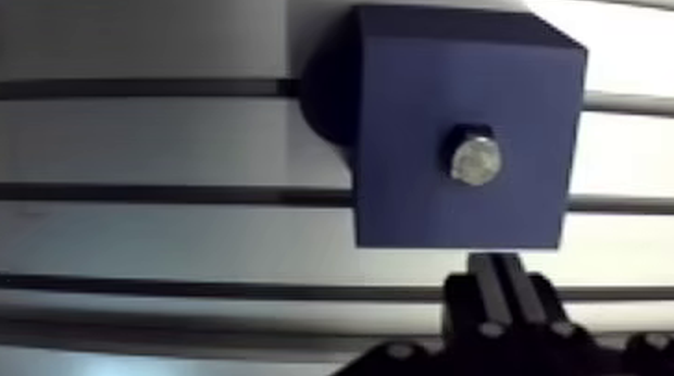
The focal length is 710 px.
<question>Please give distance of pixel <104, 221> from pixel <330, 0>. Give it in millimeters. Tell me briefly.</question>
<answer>approx 145mm</answer>
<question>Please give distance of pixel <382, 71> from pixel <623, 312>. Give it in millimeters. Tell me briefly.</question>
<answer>approx 208mm</answer>
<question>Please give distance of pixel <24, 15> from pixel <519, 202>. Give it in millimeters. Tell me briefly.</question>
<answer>approx 218mm</answer>
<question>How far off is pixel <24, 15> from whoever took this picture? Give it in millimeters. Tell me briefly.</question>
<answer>Approximately 282mm.</answer>
